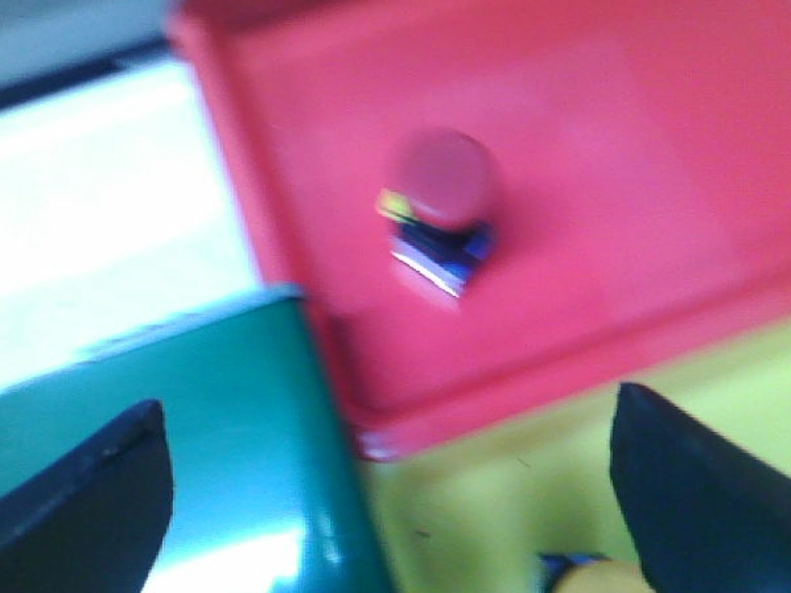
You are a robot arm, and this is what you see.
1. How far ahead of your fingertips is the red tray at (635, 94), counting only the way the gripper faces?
24.4cm in the pointing direction.
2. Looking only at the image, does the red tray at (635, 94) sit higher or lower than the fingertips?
The red tray at (635, 94) is higher in the image.
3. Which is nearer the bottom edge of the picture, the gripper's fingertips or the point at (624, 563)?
The point at (624, 563) is closer to the bottom edge than the gripper's fingertips.
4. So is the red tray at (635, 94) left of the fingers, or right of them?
Right, I think.
